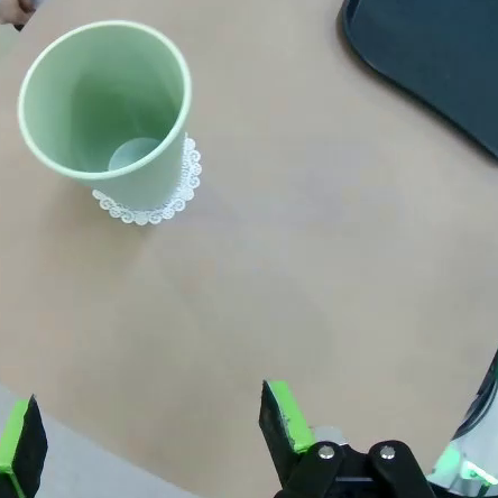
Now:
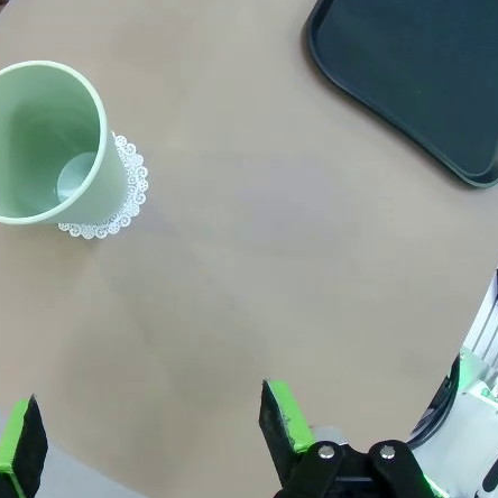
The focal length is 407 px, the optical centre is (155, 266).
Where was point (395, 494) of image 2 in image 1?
on the gripper
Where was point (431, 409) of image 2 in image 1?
[477, 395]
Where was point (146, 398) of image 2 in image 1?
[207, 390]
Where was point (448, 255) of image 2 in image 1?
[489, 231]
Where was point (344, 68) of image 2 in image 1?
[379, 55]
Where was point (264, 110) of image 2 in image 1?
[308, 95]
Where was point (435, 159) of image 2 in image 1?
[470, 139]
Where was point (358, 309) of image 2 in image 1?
[413, 287]
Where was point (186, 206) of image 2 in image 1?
[241, 189]
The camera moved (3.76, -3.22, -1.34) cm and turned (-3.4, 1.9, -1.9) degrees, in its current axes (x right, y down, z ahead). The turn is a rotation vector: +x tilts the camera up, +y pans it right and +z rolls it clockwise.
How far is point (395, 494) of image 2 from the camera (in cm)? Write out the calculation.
Same point in image 1: it moves with the camera, so can't triangulate
Depth by eye ≈ 7.3 cm
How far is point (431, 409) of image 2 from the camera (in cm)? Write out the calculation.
Same point in image 1: (477, 395)
Lens distortion: too large to triangulate
Depth by eye ≈ 42.7 cm
